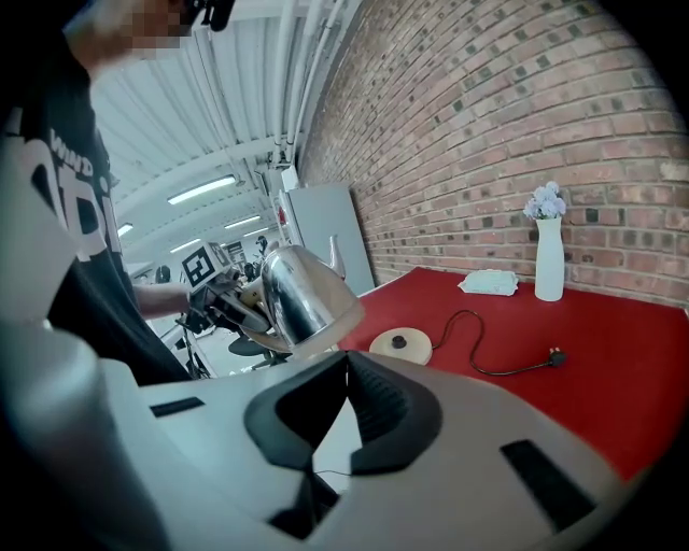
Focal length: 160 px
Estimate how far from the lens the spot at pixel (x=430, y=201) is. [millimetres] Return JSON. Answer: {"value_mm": 728}
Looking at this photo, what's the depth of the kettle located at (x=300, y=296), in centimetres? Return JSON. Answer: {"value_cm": 23.1}
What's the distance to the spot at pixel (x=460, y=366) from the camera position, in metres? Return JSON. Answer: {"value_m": 0.272}
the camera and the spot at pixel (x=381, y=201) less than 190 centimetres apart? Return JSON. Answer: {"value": true}
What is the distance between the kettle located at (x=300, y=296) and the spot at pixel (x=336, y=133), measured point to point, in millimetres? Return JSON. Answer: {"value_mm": 1665}
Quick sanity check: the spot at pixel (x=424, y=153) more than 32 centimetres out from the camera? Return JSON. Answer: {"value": true}
